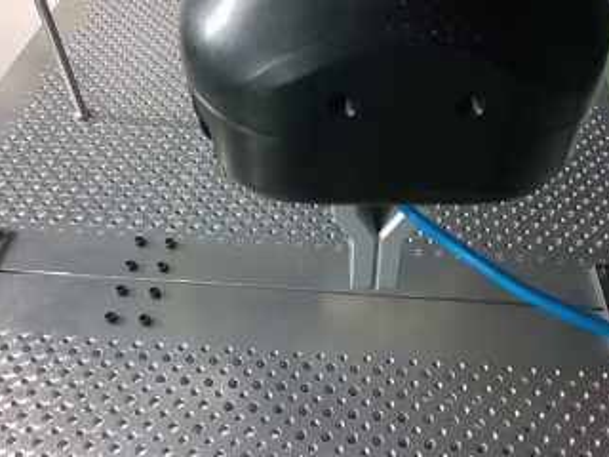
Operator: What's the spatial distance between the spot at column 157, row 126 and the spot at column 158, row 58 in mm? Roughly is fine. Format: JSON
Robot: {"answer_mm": 150}
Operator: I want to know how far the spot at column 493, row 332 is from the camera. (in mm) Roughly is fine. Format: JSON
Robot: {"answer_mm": 508}
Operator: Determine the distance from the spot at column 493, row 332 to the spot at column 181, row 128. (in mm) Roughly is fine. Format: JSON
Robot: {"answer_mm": 429}
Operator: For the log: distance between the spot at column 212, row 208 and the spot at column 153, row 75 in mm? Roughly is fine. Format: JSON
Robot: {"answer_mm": 263}
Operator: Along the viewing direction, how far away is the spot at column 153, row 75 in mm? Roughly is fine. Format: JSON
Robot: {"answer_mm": 780}
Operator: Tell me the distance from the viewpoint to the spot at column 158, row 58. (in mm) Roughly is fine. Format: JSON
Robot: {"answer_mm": 808}
